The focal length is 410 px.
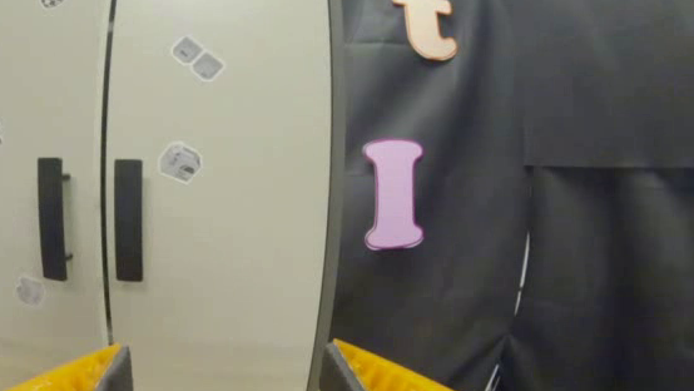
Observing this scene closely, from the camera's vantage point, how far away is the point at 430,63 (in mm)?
1057

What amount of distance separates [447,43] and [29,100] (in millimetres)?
1058

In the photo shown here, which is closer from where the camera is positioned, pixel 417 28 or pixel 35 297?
pixel 35 297

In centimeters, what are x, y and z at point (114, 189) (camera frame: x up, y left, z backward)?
(0.7, 24.0, -36.6)

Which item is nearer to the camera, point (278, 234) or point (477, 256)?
point (278, 234)

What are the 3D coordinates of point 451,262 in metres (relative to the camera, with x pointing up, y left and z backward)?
(-0.205, -0.303, -1.088)

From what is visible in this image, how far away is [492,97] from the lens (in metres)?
1.102

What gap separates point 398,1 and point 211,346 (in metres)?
1.080

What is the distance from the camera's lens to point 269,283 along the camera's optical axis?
1.427ft

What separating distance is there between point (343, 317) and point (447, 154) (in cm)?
55.5

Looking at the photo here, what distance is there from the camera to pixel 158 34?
0.372m

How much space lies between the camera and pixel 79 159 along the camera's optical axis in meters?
0.358

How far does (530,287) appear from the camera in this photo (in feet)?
3.681

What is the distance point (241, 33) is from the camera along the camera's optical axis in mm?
400

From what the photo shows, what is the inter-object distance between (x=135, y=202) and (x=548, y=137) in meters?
1.067

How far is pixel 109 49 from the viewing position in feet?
1.174

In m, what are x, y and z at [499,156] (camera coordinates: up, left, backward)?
(0.125, -0.454, -1.107)

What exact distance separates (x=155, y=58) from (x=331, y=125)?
0.694ft

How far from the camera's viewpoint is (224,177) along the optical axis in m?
0.407

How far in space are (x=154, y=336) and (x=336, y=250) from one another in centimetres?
24.4
